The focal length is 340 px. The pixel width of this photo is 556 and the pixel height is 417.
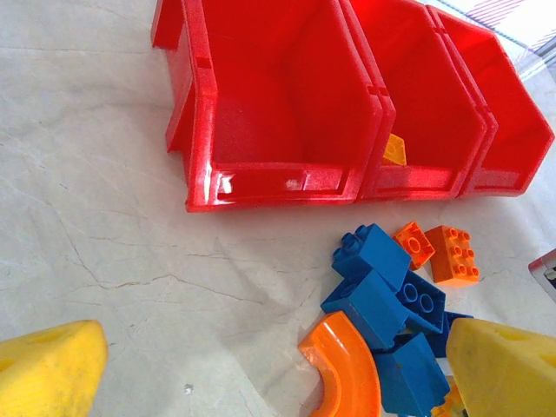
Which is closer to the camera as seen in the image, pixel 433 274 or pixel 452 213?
pixel 433 274

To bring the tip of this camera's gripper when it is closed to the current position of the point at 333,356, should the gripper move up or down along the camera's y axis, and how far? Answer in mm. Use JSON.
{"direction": "down", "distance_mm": 54}

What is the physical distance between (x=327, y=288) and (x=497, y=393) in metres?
0.166

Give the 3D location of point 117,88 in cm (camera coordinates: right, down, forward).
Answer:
(-10.4, -8.1, 22.6)

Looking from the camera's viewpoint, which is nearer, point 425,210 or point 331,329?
point 331,329

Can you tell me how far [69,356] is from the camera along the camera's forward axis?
0.078 metres

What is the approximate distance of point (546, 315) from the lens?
345mm

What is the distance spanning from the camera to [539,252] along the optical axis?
38.9 cm

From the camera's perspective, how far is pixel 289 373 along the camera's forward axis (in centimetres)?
20.3

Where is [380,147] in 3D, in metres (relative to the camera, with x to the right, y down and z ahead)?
(0.071, -0.041, 0.225)

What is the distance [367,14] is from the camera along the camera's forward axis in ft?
0.999

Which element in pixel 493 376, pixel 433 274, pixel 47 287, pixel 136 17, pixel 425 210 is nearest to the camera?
pixel 493 376

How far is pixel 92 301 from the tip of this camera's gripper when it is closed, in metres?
0.122

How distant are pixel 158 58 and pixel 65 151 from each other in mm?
103

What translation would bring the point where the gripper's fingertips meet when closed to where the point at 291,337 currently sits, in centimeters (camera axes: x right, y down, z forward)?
(1.1, 4.5, 12.0)

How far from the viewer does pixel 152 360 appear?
0.173m

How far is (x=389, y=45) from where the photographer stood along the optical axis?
1.086 ft

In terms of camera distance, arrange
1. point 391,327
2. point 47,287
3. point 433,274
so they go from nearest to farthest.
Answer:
point 47,287 < point 391,327 < point 433,274

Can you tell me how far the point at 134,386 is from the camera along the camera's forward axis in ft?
0.543

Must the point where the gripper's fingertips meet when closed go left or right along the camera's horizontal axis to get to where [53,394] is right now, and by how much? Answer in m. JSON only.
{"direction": "left", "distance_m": 0.048}

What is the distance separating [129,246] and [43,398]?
0.415 ft

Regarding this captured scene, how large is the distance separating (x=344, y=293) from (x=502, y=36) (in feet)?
2.408

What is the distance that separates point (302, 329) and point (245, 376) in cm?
4.7

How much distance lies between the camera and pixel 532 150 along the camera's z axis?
1.137ft

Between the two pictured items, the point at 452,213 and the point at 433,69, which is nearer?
the point at 433,69

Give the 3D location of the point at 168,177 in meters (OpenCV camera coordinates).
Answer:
(-0.066, -0.020, 0.218)

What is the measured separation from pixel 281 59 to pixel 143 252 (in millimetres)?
209
